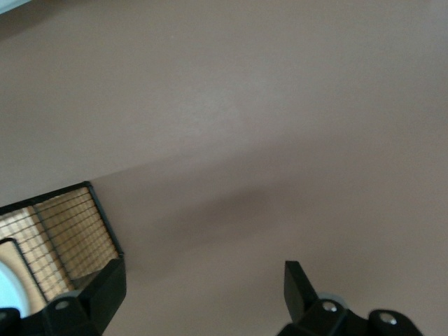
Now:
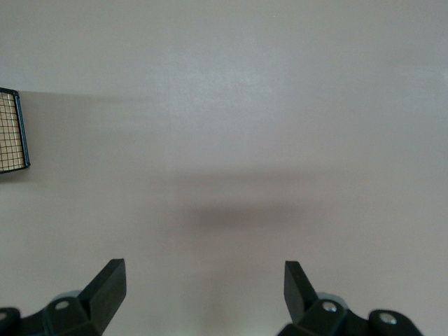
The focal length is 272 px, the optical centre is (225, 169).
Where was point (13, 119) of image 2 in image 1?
[94, 213]
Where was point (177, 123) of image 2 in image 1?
[267, 155]
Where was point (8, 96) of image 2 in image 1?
[83, 190]
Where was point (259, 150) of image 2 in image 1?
[365, 153]
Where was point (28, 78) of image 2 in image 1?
[95, 163]
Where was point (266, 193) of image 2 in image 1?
[387, 197]
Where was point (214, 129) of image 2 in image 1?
[309, 147]
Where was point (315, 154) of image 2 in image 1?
[428, 136]
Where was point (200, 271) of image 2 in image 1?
hidden
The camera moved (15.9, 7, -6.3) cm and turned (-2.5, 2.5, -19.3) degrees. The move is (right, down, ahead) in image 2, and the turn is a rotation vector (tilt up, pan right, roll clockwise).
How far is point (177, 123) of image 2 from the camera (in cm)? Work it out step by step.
Match in image 1: (267, 155)
Lens distortion: small
With the camera's turn undone = (267, 155) rotated by (2.5, -2.5, 19.3) degrees = (259, 156)
Shift in x = 259 - 177 = 82 px
Pixels from centre = 259 - 225 = 34 px
Depth = (focal length * move right - pixels from centre * move ahead) / shift = (272 * 15.9 - 34 * (-6.3)) / 82 = (4324.8 - (-214.2)) / 82 = 4539 / 82 = 55.4 cm
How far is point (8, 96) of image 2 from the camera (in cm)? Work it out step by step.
Match in image 1: (83, 190)
Lens distortion: small
With the camera's turn undone = (83, 190) rotated by (2.5, -2.5, 19.3) degrees = (71, 127)
Shift in x = 71 - 8 = 63 px
Pixels from centre = 71 - 225 = -154 px
Depth = (focal length * move right - pixels from centre * move ahead) / shift = (272 * 15.9 - (-154) * (-6.3)) / 63 = (4324.8 - 970.2) / 63 = 3354.6 / 63 = 53.2 cm
